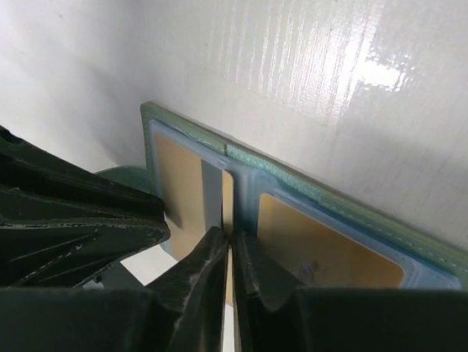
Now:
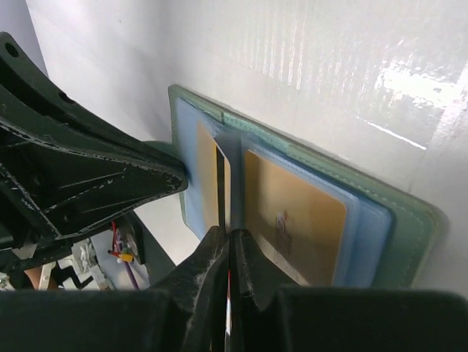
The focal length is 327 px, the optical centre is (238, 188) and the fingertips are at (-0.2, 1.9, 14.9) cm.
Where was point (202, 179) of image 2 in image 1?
[191, 214]
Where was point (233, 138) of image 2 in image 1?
[240, 174]
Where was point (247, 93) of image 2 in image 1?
[262, 126]
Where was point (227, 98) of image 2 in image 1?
[231, 128]
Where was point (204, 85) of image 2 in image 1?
[196, 108]
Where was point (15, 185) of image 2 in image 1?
out of view
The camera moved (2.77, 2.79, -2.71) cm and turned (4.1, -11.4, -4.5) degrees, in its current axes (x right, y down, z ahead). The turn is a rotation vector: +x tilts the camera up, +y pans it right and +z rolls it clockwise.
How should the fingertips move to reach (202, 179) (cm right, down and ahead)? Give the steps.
Same point in image 1: (191, 214)
Lens distortion: small
Corrected for the turn = (191, 214) rotated by (-4.1, 11.4, 4.5) degrees = (253, 236)
Disparity in y = 236 - 179 = 57 px
Pixels from centre = 236 - 188 = 48 px
Depth = (focal length * move down - pixels from centre * move ahead) / disparity = (327 * 2.79 - 48 * (-2.71)) / 57 = (912.33 - (-130.08)) / 57 = 1042.41 / 57 = 18.3 cm
Right of the camera = (x - centre x) * depth / focal length = (202 - 238) * 18.3 / 327 = -2.0 cm
Down from the camera = (y - centre y) * depth / focal length = (179 - 188) * 18.3 / 327 = -0.5 cm
Offset = (right, down, depth) - fingertips = (-2.0, -0.5, 18.3) - (-0.2, 1.9, 14.9) = (-1.8, -2.4, 3.4) cm
Between the fingers? no
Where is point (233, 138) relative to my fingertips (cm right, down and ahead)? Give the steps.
Same point in image 1: (240, 174)
Lens distortion: small
Corrected for the turn = (240, 174) rotated by (-4.1, 11.4, 4.5) degrees = (306, 200)
Disparity in x = 306 - 233 = 73 px
Pixels from centre = 306 - 238 = 68 px
Depth = (focal length * move right - pixels from centre * move ahead) / disparity = (327 * 2.77 - 68 * (-2.71)) / 73 = (905.79 - (-184.28)) / 73 = 1090.07 / 73 = 14.9 cm
Right of the camera = (x - centre x) * depth / focal length = (233 - 238) * 14.9 / 327 = -0.2 cm
Down from the camera = (y - centre y) * depth / focal length = (138 - 188) * 14.9 / 327 = -2.3 cm
Offset = (right, down, depth) - fingertips = (-0.2, -2.3, 14.9) - (-0.2, 1.9, 14.9) = (0.0, -4.2, 0.0) cm
Between the fingers? no
